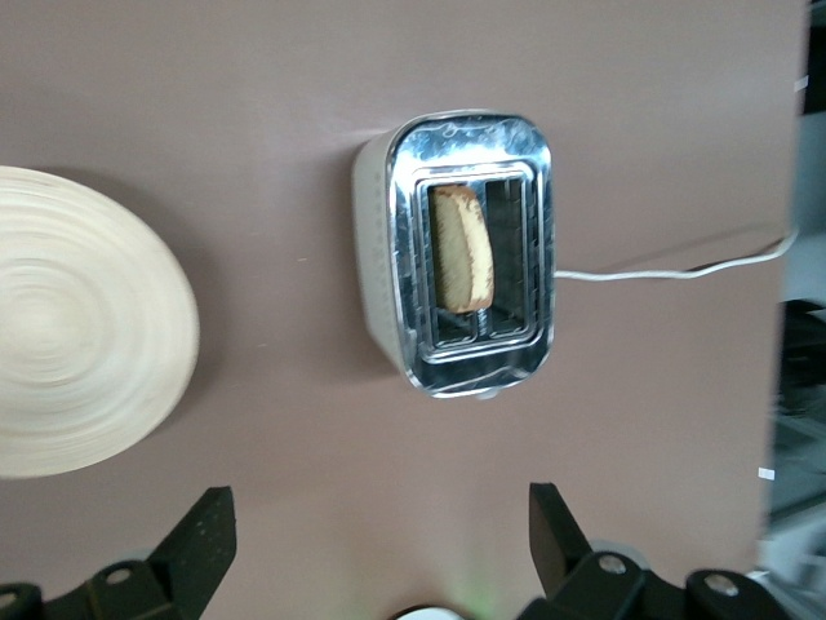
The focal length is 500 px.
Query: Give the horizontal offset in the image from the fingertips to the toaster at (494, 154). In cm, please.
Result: That's 8 centimetres to the right.
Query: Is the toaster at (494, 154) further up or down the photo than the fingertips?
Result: In the photo, the toaster at (494, 154) appears further up.
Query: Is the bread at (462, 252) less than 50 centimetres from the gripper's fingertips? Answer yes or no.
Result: Yes.
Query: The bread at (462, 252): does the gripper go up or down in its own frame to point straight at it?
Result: It's up in the gripper's frame.
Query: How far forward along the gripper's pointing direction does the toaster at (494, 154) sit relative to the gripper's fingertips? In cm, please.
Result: 27 centimetres.
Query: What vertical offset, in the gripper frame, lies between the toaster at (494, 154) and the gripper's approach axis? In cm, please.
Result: A correction of 16 centimetres up.
